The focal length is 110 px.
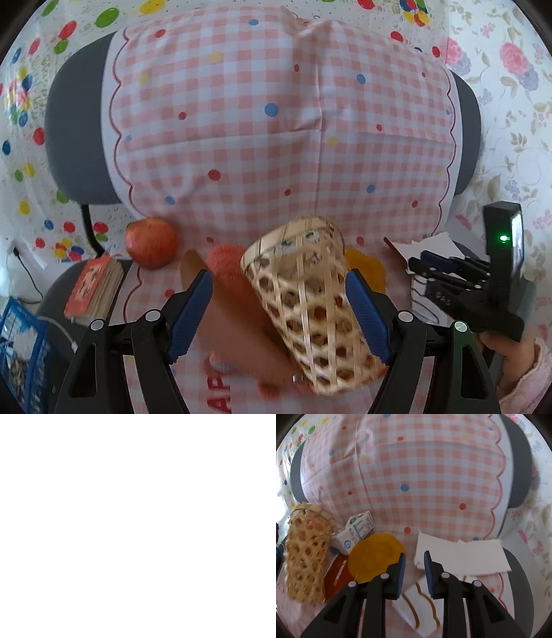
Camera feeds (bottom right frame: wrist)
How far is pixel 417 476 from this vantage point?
0.17m

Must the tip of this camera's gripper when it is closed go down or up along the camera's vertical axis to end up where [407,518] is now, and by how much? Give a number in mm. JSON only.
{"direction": "up", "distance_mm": 61}

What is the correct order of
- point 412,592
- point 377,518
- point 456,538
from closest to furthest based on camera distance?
point 412,592 < point 456,538 < point 377,518

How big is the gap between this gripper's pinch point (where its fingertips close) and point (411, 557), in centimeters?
5.5

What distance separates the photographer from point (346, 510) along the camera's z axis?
0.22m

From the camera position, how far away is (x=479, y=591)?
5.6 centimetres

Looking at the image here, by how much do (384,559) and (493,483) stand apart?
242 mm

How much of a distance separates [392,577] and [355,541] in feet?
0.43

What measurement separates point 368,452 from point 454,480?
0.540 feet

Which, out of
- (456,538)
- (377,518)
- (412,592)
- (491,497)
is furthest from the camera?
(377,518)

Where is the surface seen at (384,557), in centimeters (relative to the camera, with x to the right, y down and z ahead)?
(-4.9, 4.5, 17.2)

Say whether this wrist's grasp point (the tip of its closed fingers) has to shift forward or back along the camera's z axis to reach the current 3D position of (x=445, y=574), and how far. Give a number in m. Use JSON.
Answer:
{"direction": "back", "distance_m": 0.051}

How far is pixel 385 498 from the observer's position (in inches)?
8.02

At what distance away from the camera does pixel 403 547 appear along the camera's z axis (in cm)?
19.6

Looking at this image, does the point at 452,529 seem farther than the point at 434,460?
Yes

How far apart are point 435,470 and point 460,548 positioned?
15.5cm

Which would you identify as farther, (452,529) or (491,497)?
(452,529)

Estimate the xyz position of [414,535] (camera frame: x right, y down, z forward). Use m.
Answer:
(0.002, 0.011, 0.225)

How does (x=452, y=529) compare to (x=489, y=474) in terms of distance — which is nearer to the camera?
(x=489, y=474)

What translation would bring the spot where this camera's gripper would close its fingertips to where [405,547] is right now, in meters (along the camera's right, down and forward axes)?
(-0.016, -0.003, 0.069)

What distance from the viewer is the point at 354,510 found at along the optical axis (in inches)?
8.91

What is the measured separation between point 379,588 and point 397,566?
0.03m

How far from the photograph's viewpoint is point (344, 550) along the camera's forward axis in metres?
0.15

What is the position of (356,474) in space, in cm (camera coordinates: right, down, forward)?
(-11.5, -11.1, 16.9)

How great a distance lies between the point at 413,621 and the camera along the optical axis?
102mm

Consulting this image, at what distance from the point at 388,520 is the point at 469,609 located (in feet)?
0.74

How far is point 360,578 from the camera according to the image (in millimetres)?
132
